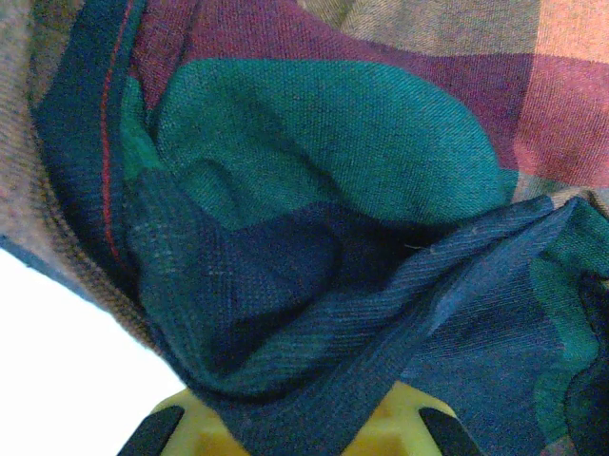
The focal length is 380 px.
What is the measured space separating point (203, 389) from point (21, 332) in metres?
0.12

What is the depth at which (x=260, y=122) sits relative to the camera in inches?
3.81

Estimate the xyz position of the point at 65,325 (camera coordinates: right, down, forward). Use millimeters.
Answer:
(-90, 36, 143)

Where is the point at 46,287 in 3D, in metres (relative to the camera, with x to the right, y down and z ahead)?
(-0.097, 0.022, 0.142)

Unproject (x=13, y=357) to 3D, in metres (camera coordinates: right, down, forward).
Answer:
(-0.109, 0.049, 0.142)

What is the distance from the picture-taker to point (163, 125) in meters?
0.09

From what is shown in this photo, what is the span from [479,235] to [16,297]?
0.16 meters

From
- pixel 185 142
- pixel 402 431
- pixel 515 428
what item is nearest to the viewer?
pixel 402 431

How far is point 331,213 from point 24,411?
0.14 m

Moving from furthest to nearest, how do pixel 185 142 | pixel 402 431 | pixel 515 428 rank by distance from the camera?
pixel 515 428, pixel 185 142, pixel 402 431

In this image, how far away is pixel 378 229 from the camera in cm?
10.5

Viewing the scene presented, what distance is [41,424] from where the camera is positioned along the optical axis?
14.5cm

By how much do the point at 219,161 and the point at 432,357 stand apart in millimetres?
82

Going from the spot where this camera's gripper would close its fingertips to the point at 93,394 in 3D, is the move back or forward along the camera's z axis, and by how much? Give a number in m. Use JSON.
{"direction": "forward", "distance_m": 0.052}

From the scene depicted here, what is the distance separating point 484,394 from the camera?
11.7 centimetres

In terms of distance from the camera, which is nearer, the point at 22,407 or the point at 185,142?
the point at 185,142

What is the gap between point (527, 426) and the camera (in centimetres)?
12.3

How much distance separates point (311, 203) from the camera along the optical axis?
102 mm

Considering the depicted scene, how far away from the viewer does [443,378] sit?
11.1 centimetres

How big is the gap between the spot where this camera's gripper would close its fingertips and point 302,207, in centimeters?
4.1

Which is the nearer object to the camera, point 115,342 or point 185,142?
point 185,142

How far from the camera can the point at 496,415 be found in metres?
0.12

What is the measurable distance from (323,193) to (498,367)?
2.93 inches

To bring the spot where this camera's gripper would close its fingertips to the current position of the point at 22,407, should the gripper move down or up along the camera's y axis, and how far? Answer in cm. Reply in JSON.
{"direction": "down", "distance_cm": 3.4}

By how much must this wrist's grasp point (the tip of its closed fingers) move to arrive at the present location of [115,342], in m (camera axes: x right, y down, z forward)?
(-0.072, 0.009, 0.052)

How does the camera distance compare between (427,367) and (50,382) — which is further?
(50,382)

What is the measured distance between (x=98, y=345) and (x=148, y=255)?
9.6 centimetres
